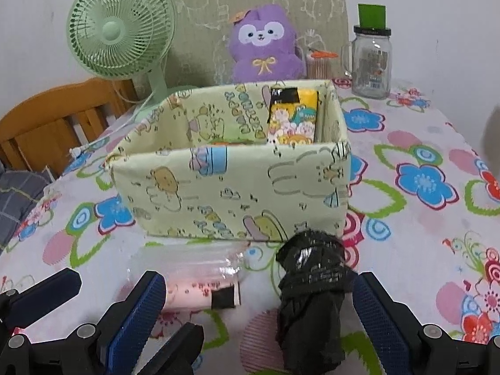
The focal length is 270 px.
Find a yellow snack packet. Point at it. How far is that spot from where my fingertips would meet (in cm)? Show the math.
Where the fingertips would meet: pixel (260, 277), depth ≈ 12.9 cm
Yellow snack packet: pixel (296, 117), depth ≈ 26.9 cm
Forward = object depth − fingertip depth = 26.9 − 12.9 = 14.0 cm
Right of the fingertips ≈ 3.8 cm
Down from the fingertips ≈ -12.4 cm
Total distance = √(forward² + right² + down²) = √(14.0² + 3.8² + (-12.4)²) = 19.1 cm
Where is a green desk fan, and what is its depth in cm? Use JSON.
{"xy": [125, 29], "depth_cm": 34.3}
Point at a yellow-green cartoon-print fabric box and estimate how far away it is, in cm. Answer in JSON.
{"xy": [234, 196], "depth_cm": 20.1}
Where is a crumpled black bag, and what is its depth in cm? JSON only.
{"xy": [311, 297], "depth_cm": 16.3}
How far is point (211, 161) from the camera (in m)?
0.18
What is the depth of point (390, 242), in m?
0.22
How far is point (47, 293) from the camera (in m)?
0.11
